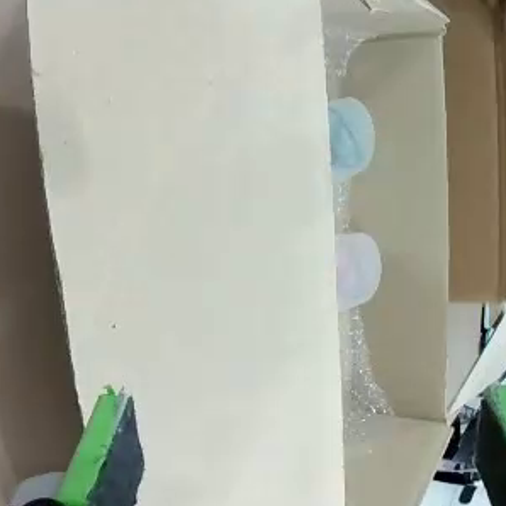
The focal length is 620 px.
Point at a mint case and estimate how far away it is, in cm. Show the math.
Location: (350, 134)
Edge pixels: (349, 97), (354, 175)
Apparent size = sqrt((354 - 349)^2 + (175 - 97)^2) = 78 px
Physical size: about 6.0 cm
Distance = focal length * physical size / apparent size = 620 * 6.0 / 78 = 47.7 cm
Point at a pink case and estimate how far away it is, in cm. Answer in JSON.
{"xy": [357, 267], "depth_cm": 49.0}
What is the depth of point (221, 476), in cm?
24.3
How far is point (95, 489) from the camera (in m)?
0.104
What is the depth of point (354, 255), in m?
0.489
